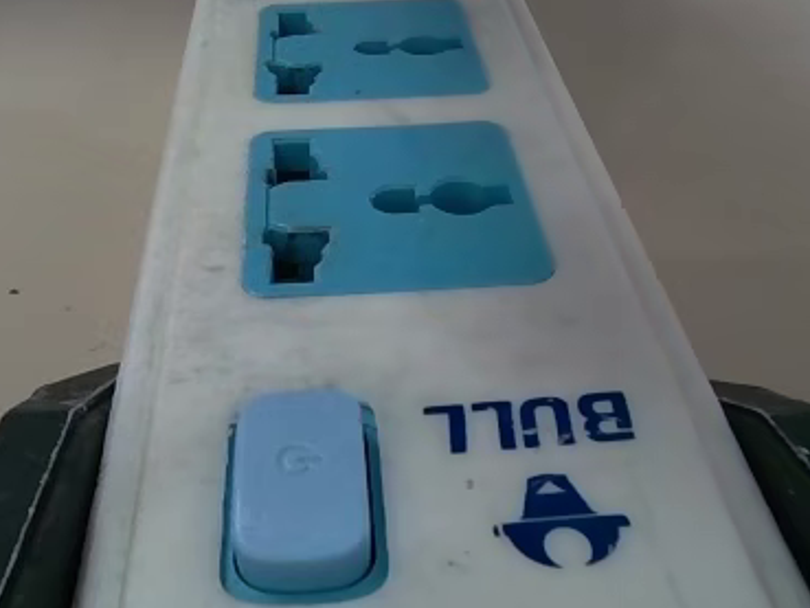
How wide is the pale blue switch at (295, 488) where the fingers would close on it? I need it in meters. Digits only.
0.010
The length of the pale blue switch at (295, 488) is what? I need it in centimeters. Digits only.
1.7
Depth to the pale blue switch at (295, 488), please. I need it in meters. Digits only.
0.067
